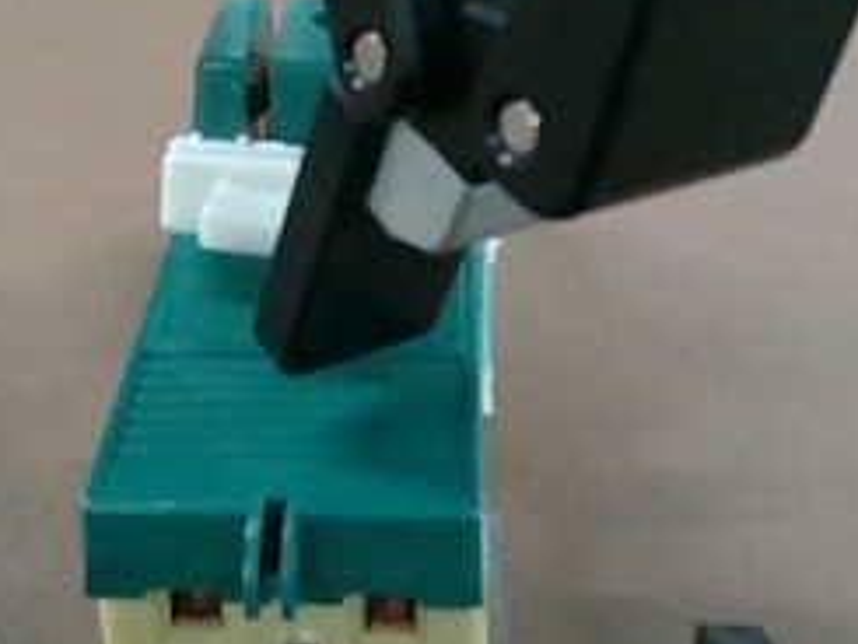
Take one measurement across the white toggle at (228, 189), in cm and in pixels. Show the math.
Actual span ≈ 1.4 cm
Endpoints: (222, 254), (233, 146)
Span in the image = √((233 - 222)² + (254 - 146)²) = 109 px
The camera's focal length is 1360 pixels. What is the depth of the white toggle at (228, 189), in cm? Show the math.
Depth = focal length × actual span / span in the image = 1360 × 1.4 / 109 = 17.5 cm
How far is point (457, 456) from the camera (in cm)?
15.0
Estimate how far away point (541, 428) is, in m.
0.200
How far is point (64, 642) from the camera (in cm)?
16.5
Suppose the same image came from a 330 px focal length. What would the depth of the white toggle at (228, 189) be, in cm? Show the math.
Depth = focal length × actual span / span in the image = 330 × 1.4 / 109 = 4.2 cm
